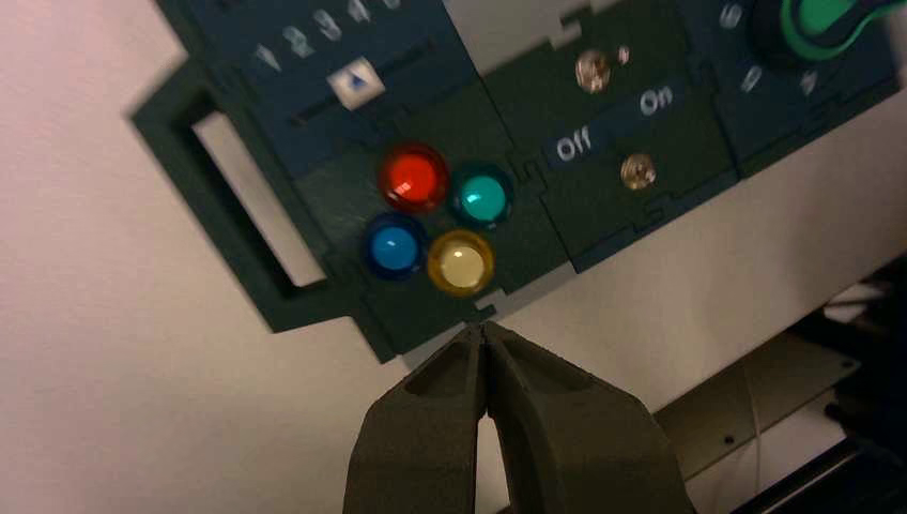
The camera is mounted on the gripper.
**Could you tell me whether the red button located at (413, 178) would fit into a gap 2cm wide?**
no

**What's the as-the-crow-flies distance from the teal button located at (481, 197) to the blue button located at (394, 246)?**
They're about 4.6cm apart.

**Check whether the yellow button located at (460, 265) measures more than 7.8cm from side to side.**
no

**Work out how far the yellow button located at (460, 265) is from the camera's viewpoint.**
About 22.1cm from the camera.

